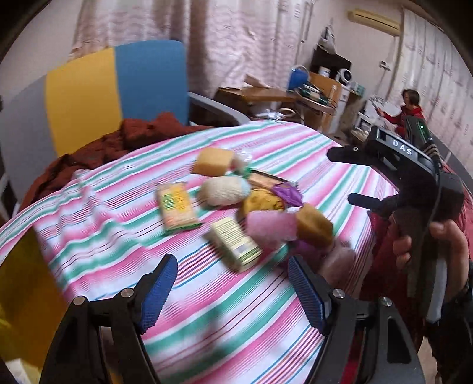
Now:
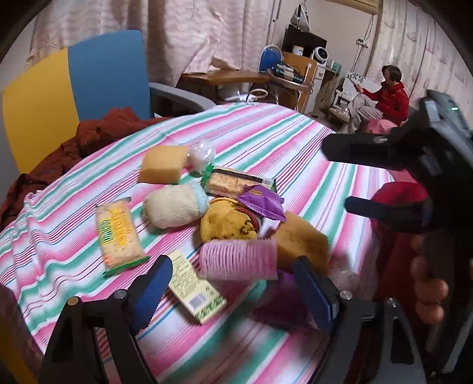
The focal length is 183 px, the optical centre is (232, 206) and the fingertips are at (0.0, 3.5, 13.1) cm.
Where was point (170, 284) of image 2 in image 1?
[220, 238]
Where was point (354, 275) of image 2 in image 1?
[353, 250]
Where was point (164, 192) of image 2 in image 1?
[219, 179]
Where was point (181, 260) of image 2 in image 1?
[230, 224]
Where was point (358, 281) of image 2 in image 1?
[355, 255]
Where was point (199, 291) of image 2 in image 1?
[244, 242]
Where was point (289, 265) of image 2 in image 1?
[306, 236]
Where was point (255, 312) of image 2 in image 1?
[280, 266]
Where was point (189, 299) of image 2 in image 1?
[236, 247]
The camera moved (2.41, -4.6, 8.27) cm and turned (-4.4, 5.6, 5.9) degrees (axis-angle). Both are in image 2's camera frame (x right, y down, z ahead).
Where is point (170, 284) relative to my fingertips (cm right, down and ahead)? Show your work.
In image 1: (220, 238)
Lens distortion: too large to triangulate
Depth ≈ 14.4 cm
Right of the camera ≈ -5.5 cm
Down from the camera ≈ 6.9 cm
Offset = (right, down, depth) - fingertips = (-5.5, 6.9, 14.4) - (0.0, 3.5, 13.1) = (-5.5, 3.4, 1.3) cm
Is that point where the fingertips would close? no
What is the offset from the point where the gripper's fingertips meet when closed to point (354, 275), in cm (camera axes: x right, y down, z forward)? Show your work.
In image 1: (353, 250)
Lens distortion: too large to triangulate
Depth ≈ 15.5 cm
Right of the camera ≈ 13.3 cm
Down from the camera ≈ 7.5 cm
Offset = (right, down, depth) - fingertips = (13.3, 7.5, 15.5) - (0.0, 3.5, 13.1) = (13.3, 4.0, 2.4) cm
Is that point where the fingertips would close? no
